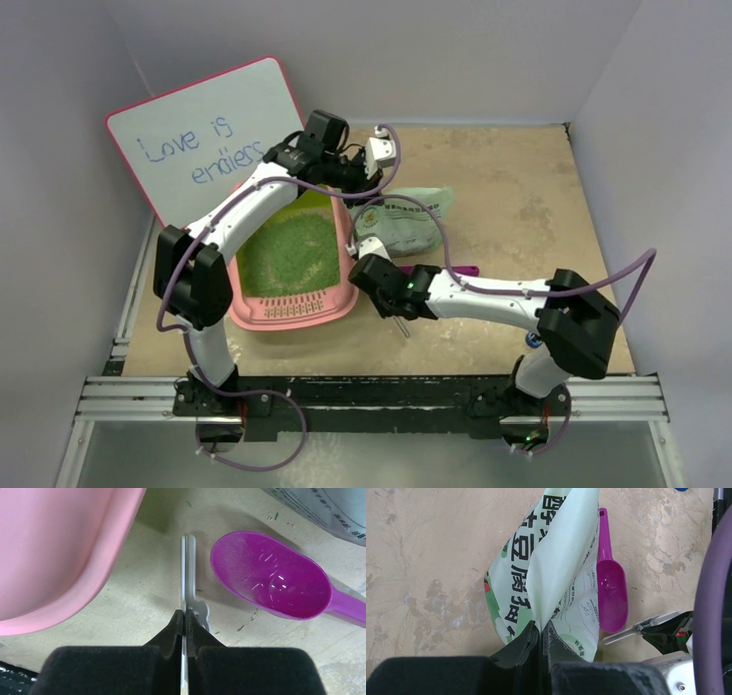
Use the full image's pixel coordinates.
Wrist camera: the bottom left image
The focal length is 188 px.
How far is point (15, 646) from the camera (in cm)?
18.7
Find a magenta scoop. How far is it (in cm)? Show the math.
Location: (272, 580)
Endpoints: (275, 614), (305, 556)
Apparent size = sqrt((305 - 275)**2 + (614 - 556)**2) = 65 px
True size ~ 6.2 cm
Distance = focal length * true size / apparent size = 188 * 6.2 / 65 = 17.9 cm
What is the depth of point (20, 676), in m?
0.196
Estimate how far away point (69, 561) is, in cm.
8.8
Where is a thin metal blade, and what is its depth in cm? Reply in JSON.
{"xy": [188, 565], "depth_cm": 18.1}
